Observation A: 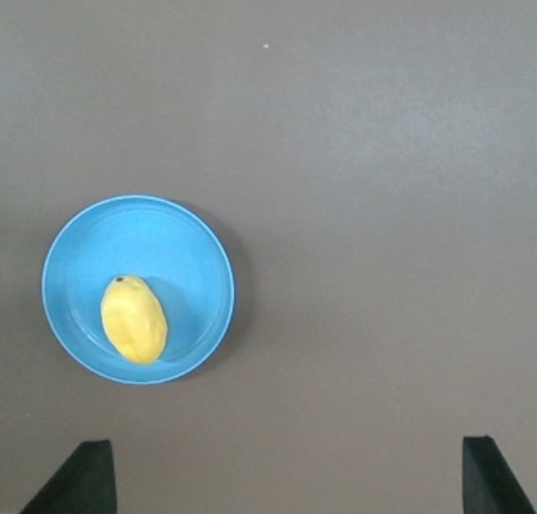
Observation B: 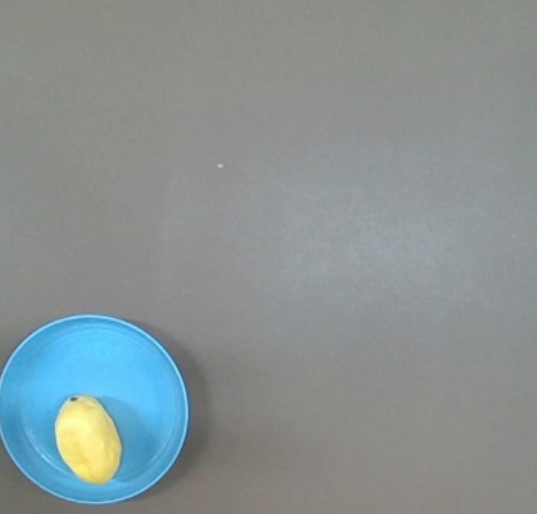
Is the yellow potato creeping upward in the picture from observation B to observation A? yes
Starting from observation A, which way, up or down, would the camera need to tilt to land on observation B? up
